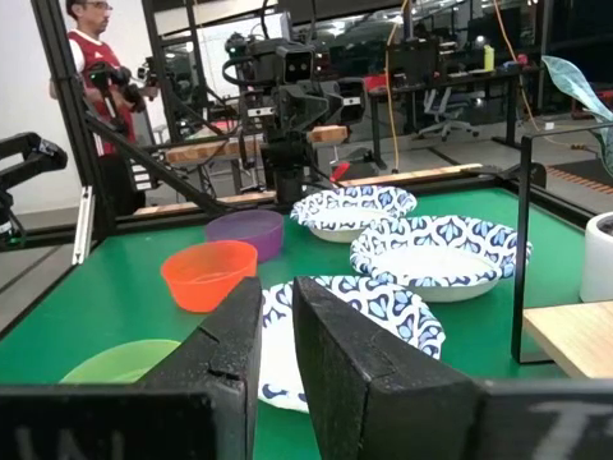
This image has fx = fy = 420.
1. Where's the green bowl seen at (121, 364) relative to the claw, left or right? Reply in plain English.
Compared with the jaws, the green bowl seen at (121, 364) is off to the left.
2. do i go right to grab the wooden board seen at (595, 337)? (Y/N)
Y
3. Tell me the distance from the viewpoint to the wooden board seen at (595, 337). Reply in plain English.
The distance between the lens and the wooden board seen at (595, 337) is 263 mm.
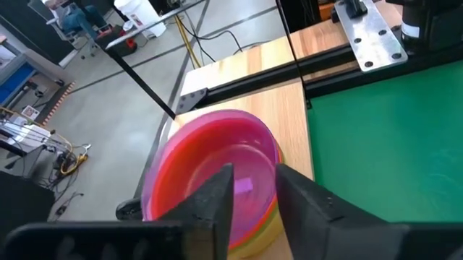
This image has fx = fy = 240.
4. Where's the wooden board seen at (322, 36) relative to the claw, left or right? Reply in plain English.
Compared with the jaws, the wooden board seen at (322, 36) is off to the right.
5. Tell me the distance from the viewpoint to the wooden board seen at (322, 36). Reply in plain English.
The distance between the lens and the wooden board seen at (322, 36) is 387 mm.
